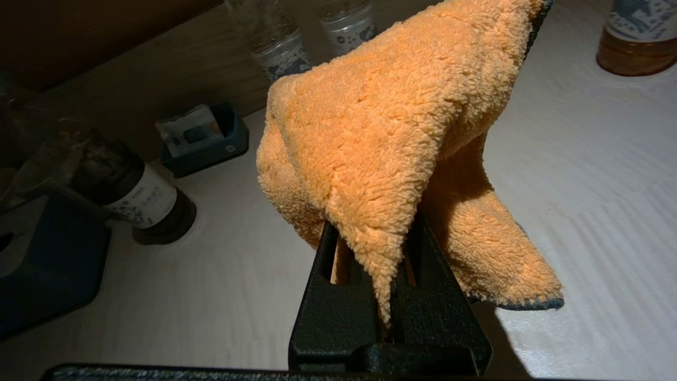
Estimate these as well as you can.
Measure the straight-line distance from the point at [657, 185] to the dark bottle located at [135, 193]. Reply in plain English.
The dark bottle located at [135, 193] lies at a distance from the point at [657, 185] of about 48.0 cm.
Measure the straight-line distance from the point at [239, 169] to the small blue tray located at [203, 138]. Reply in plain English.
The small blue tray located at [203, 138] lies at a distance from the point at [239, 169] of about 6.7 cm.
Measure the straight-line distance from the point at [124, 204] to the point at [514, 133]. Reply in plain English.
The point at [514, 133] lies at a distance from the point at [124, 204] of about 40.9 cm.
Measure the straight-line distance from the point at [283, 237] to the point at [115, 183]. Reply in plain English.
The point at [115, 183] lies at a distance from the point at [283, 237] of about 17.5 cm.
